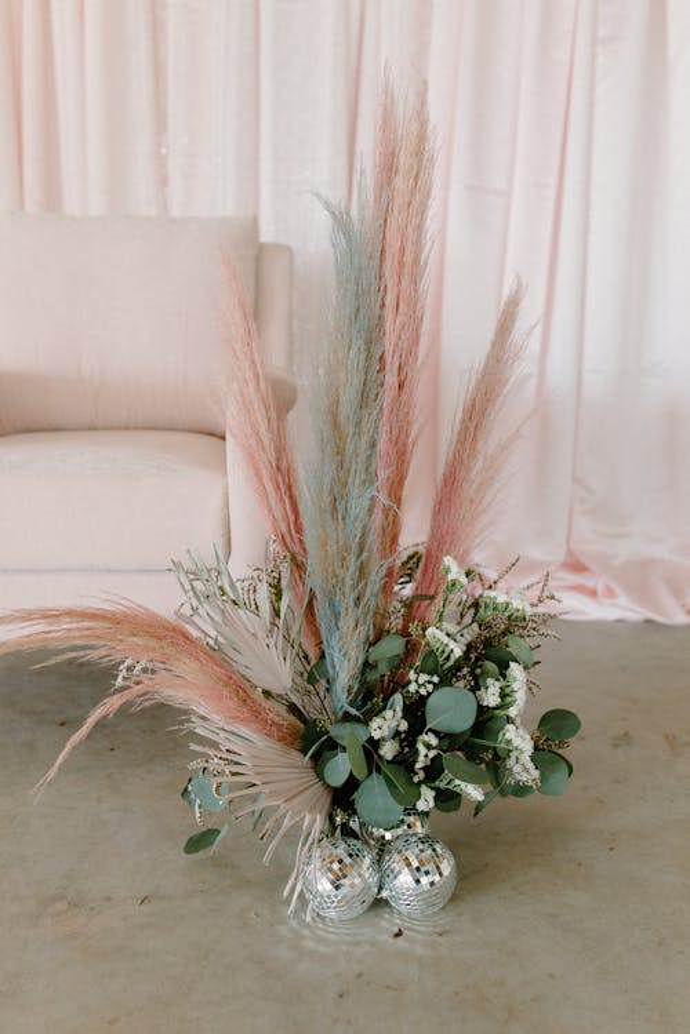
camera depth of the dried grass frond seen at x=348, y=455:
177 cm
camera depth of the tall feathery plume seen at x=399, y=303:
172 cm
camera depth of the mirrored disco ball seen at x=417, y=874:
192 cm
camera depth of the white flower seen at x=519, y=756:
190 cm
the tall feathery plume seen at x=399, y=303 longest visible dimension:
63 cm
